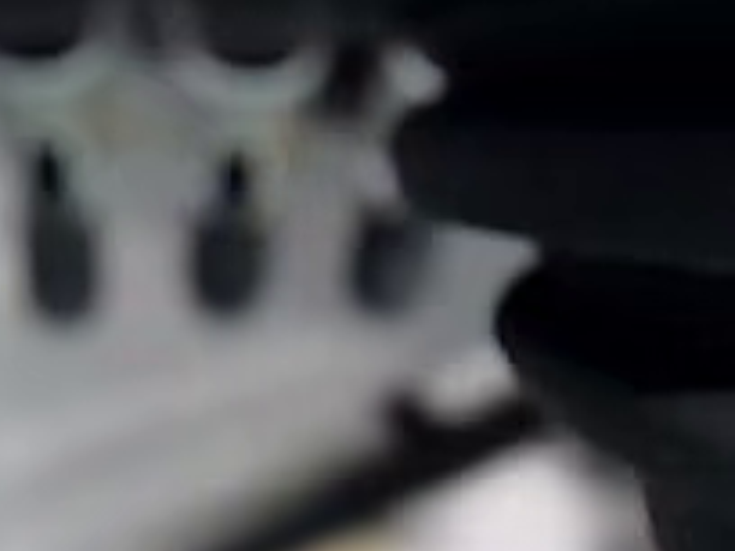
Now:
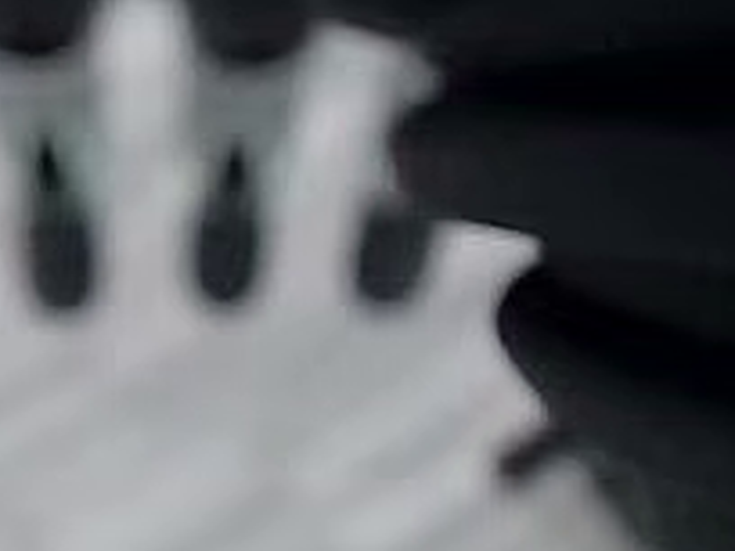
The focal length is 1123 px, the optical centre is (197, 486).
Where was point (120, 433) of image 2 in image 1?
out of view
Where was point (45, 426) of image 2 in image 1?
out of view
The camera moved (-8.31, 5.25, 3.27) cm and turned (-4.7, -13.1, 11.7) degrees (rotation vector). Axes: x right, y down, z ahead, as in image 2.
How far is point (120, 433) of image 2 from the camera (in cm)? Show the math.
Same point in image 1: out of view, so can't triangulate
Depth ≈ 58.7 cm
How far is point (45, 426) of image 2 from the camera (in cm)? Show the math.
Same point in image 1: out of view, so can't triangulate
Depth ≈ 58.2 cm
